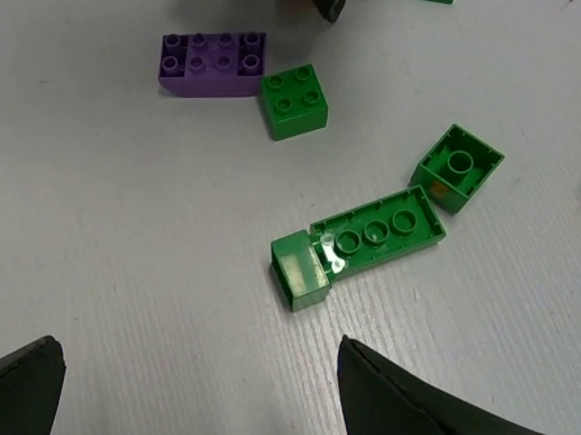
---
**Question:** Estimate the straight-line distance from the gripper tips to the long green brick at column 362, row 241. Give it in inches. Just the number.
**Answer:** 6.2

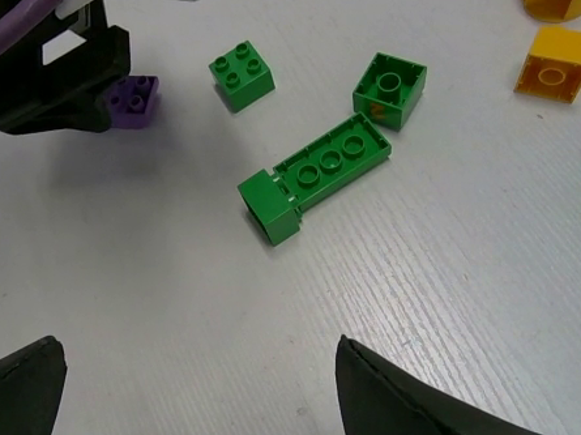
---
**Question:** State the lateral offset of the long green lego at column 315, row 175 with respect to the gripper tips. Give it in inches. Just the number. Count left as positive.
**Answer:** -2.5

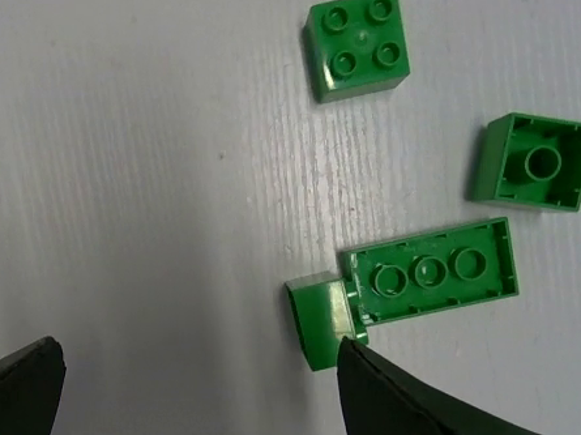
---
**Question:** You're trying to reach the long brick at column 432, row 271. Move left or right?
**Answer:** right

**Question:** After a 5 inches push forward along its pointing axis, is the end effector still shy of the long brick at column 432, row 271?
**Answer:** No

